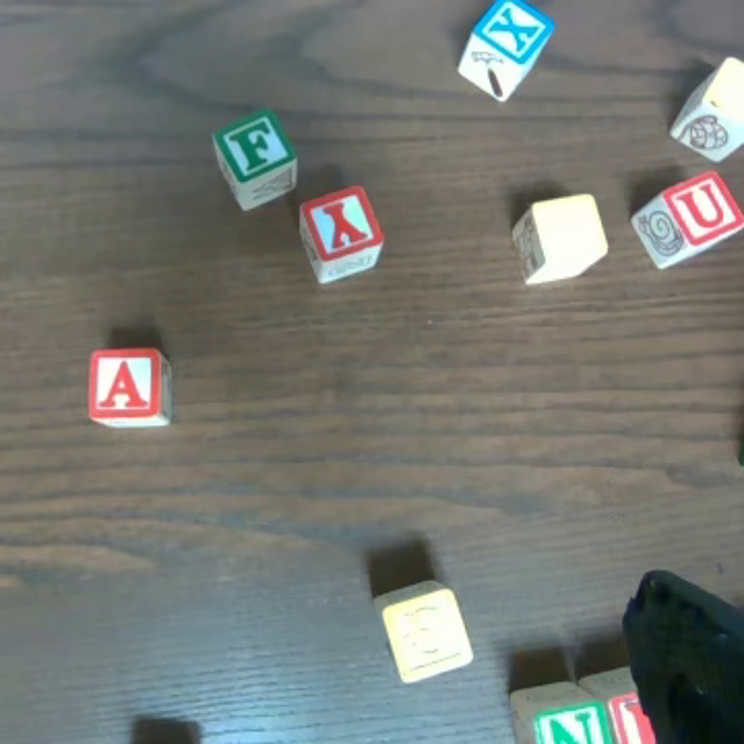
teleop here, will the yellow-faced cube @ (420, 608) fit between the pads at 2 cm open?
no
